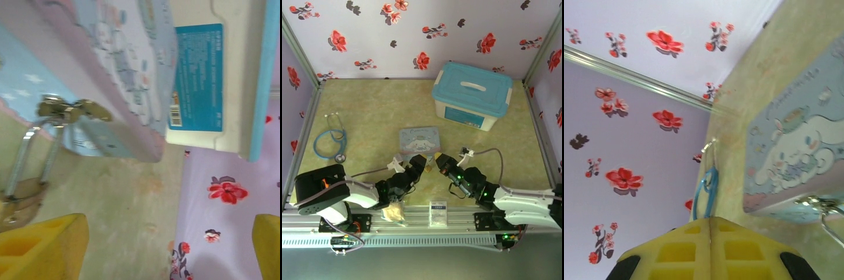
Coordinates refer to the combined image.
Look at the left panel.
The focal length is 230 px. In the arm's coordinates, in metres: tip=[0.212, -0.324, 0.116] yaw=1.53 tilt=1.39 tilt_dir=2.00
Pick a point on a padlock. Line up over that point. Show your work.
Padlock: pixel (14, 201)
Where the gripper would land: (6, 196)
Error right in the image ≈ 0.004 m
Error up in the image ≈ -0.004 m
Image right, in the arm's axes = (cos(yaw), sin(yaw)) = (cos(1.53), sin(1.53)) = (0.041, 0.999)
Image up, in the arm's axes = (-sin(yaw), cos(yaw)) = (-0.999, 0.041)
Move = error right × image right + error up × image up = 0.004 × (0.041, 0.999) + (-0.004) × (-0.999, 0.041) = (0.004, 0.004) m
Target = tip + move = (0.212, -0.324) + (0.004, 0.004) = (0.216, -0.320) m
Length of the move = √(0.004² + 0.004²) = 0.006 m
Already lined up (within 0.02 m)? 0.006 < 0.02, so yes
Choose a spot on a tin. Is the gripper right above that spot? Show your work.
Tin: pixel (97, 70)
Where the gripper would land: (6, 196)
Error right in the image ≈ -0.005 m (as if seen from straight overhead; perspective puts the point's pixel right of the landing spot)
Error up in the image ≈ 0.058 m
Image right, in the arm's axes = (cos(yaw), sin(yaw)) = (cos(1.53), sin(1.53)) = (0.041, 0.999)
Image up, in the arm's axes = (-sin(yaw), cos(yaw)) = (-0.999, 0.041)
Move = error right × image right + error up × image up = -0.005 × (0.041, 0.999) + 0.058 × (-0.999, 0.041) = (-0.058, -0.003) m
Target = tip + move = (0.212, -0.324) + (-0.058, -0.003) = (0.154, -0.327) m
Length of the move = √((-0.058)² + (-0.003)²) = 0.058 m
Lined up (within 0.02 m)? 0.058 ≥ 0.02, so no
